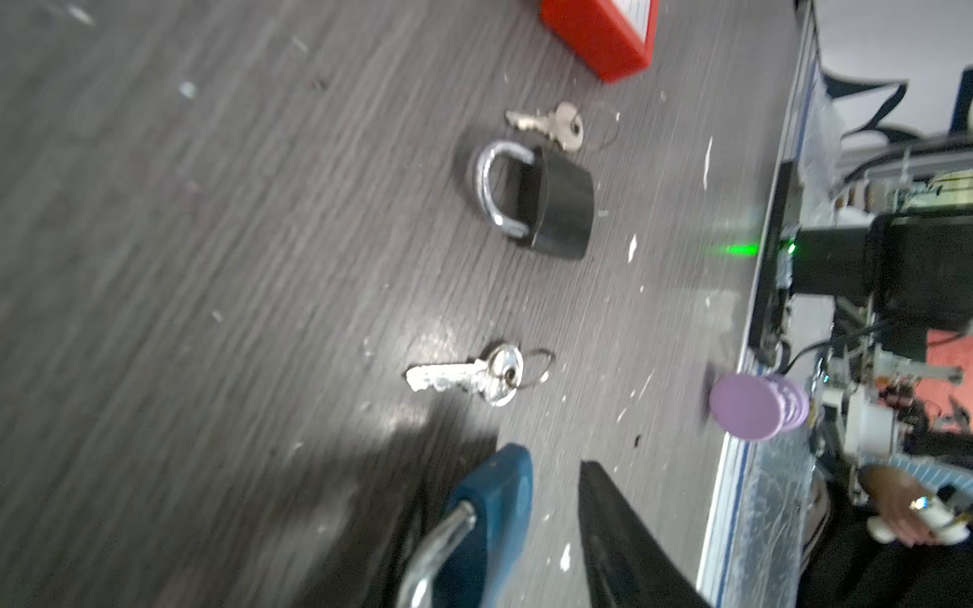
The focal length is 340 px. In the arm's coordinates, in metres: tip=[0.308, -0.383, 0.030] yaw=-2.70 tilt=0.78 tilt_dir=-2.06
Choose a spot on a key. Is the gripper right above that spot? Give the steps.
Key: at (466, 375)
Going straight down, the gripper lands at: (495, 487)
Error right in the picture ≈ 0.001 m
Error up in the picture ≈ 0.026 m
Picture right, in the arm's axes = (cos(yaw), sin(yaw)) = (cos(-2.70), sin(-2.70)) = (-0.904, -0.427)
Picture up, in the arm's axes = (-sin(yaw), cos(yaw)) = (0.427, -0.904)
Move = error right * picture right + error up * picture up = 0.001 * (-0.904, -0.427) + 0.026 * (0.427, -0.904) = (0.010, -0.024) m
Target = tip + move = (0.308, -0.383) + (0.010, -0.024) = (0.318, -0.407) m
Length of the move = sqrt(0.010^2 + (-0.024)^2) = 0.026 m
Lined up (within 0.02 m)? 0.026 >= 0.02, so no
